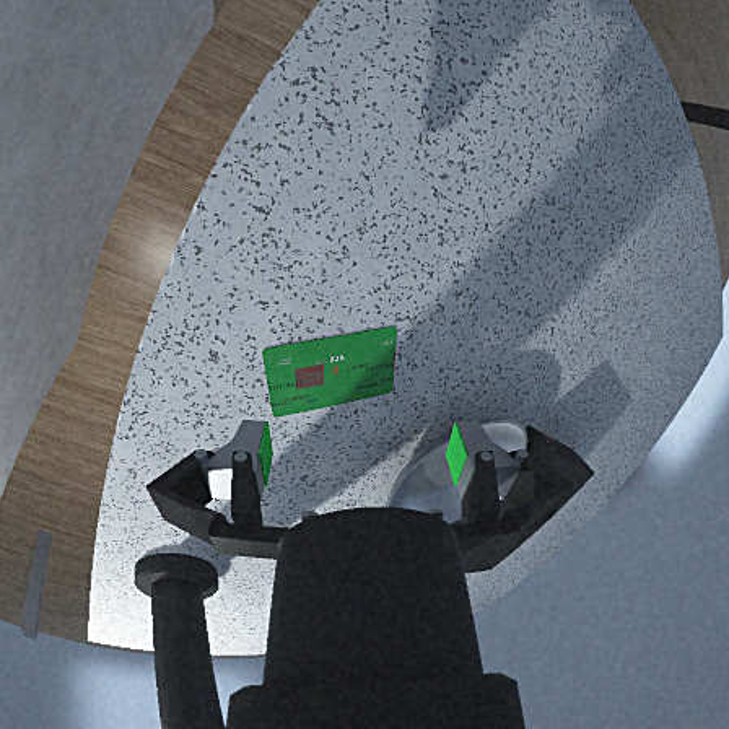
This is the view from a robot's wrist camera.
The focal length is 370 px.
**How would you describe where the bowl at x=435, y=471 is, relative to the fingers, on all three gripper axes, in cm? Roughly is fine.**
8 right, 16 down, 11 forward

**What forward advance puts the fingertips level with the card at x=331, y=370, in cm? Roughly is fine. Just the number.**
9

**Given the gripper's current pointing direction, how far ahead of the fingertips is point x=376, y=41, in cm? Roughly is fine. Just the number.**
9

